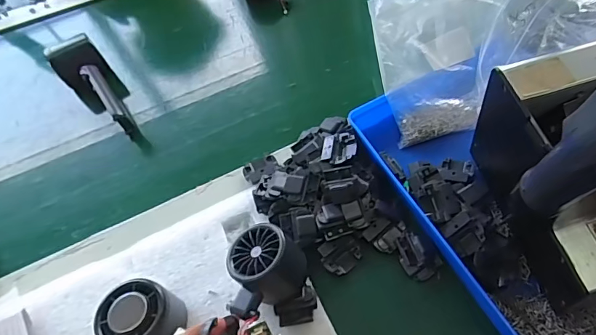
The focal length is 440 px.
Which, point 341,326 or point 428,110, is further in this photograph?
point 428,110

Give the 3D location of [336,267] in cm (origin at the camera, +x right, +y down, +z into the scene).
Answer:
(4.0, 9.5, 42.9)

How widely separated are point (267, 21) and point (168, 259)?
0.383 meters

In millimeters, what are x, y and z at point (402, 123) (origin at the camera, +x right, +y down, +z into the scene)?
(119, -50, 478)

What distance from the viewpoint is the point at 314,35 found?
0.730 meters

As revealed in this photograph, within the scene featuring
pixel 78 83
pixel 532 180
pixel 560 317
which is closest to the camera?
pixel 532 180

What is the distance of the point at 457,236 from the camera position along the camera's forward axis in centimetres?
39.4

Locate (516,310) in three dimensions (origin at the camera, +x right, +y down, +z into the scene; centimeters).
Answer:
(19.5, 12.8, 37.2)

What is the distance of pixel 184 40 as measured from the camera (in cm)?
130.9

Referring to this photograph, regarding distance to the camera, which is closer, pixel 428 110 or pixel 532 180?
pixel 532 180

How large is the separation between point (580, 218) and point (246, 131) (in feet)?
1.229

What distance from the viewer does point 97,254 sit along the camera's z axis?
0.491 metres

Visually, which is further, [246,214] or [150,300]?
[246,214]

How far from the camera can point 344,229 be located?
0.436 m

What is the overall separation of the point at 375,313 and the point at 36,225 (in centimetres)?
37.9

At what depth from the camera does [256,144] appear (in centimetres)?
53.6

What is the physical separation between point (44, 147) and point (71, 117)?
0.162ft

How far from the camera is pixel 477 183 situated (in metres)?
0.431

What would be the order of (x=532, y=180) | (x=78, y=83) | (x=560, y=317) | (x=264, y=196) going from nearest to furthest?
1. (x=532, y=180)
2. (x=560, y=317)
3. (x=264, y=196)
4. (x=78, y=83)

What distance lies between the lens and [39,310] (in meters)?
0.455

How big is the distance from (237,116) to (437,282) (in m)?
0.310

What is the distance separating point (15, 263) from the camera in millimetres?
517

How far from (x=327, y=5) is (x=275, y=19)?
0.133 m
